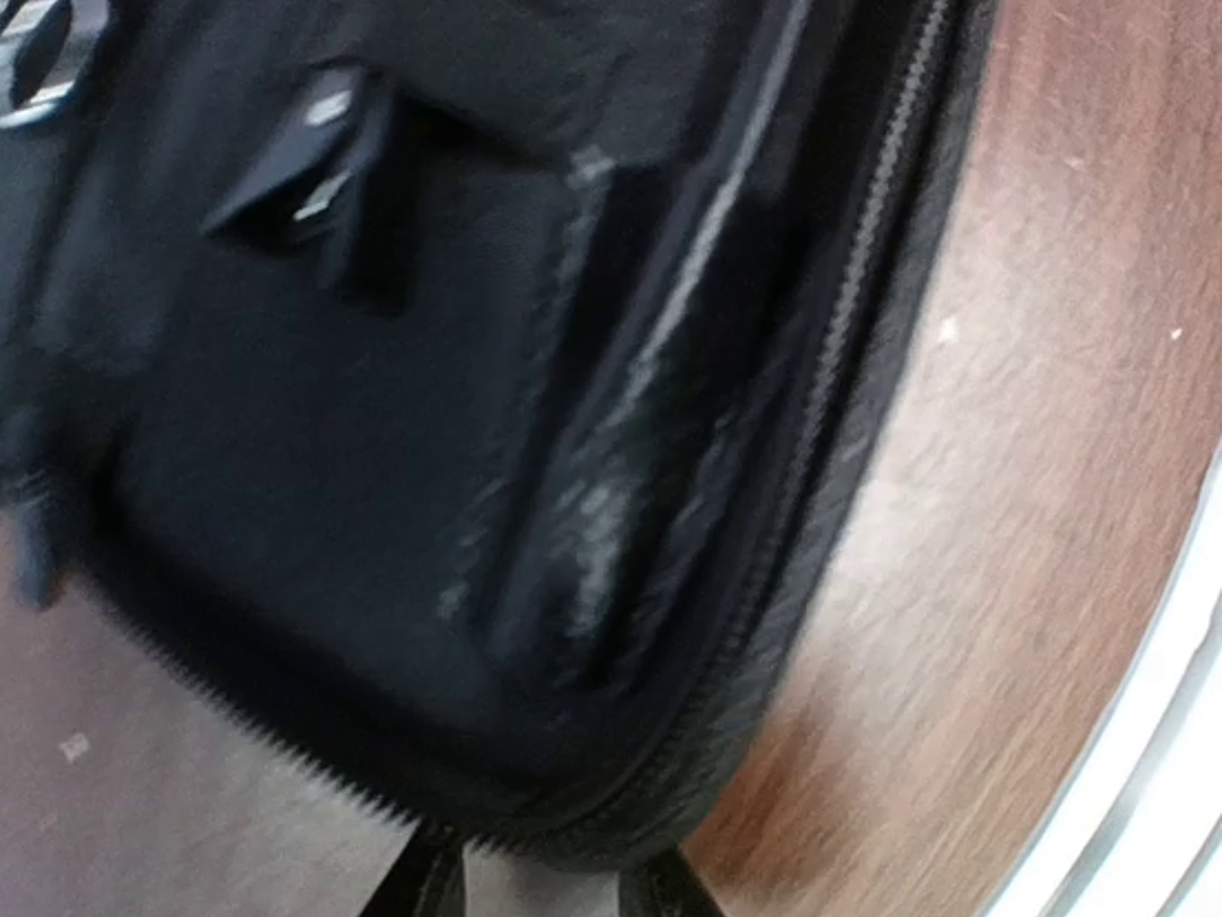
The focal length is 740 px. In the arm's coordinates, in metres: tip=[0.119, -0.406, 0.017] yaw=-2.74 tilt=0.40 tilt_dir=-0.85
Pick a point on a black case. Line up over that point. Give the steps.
Black case: pixel (429, 314)
Spot straight below the gripper: (549, 829)
Gap right in the image ≈ -0.011 m
Gap up in the image ≈ 0.071 m
Image right, in the arm's axes = (cos(yaw), sin(yaw)) = (cos(-2.74), sin(-2.74)) = (-0.920, -0.391)
Image up, in the arm's axes = (-sin(yaw), cos(yaw)) = (0.391, -0.920)
Move = gap right · image right + gap up · image up = -0.011 · (-0.920, -0.391) + 0.071 · (0.391, -0.920) = (0.038, -0.061) m
Goal = tip + move = (0.119, -0.406) + (0.038, -0.061) = (0.157, -0.467) m
Distance to move = √(0.038² + (-0.061)²) = 0.072 m
Already lined up (within 0.02 m)? 0.072 ≥ 0.02, so no
